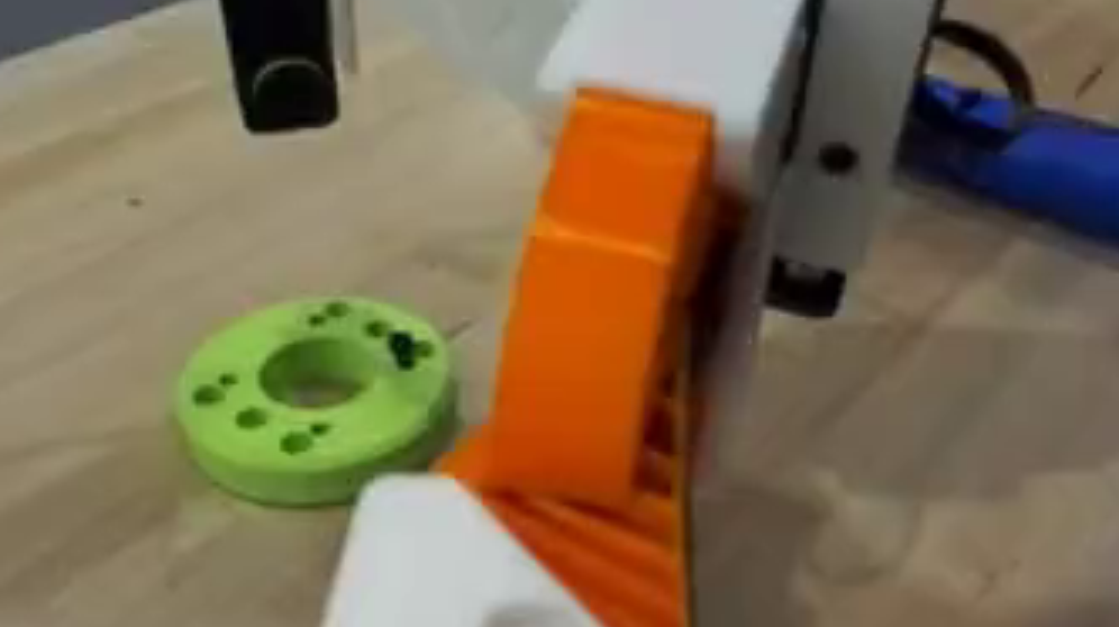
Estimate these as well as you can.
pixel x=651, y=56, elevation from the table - 209 mm.
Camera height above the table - 285 mm.
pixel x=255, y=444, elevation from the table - 19 mm.
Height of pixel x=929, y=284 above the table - 0 mm.
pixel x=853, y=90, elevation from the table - 187 mm.
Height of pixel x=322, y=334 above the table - 19 mm.
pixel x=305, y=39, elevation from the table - 144 mm.
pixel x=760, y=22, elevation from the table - 209 mm.
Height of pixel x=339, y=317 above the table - 19 mm.
